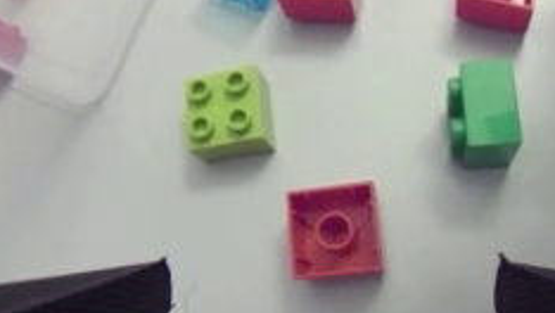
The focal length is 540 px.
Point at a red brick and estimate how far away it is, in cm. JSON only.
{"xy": [333, 231], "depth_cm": 19.5}
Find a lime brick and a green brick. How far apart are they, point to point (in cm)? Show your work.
Lime brick: pixel (226, 112), depth: about 21.0 cm
Green brick: pixel (487, 112), depth: about 17.9 cm
Difference across the image: about 9.5 cm
Depth difference = 21.0 - 17.9 = 3.1 cm
Total distance = sqrt(difference across the image^2 + depth difference^2) = sqrt(9.5^2 + 3.1^2) = 10.0 cm
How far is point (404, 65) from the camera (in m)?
0.22
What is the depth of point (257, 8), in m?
0.24
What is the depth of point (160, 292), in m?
0.10
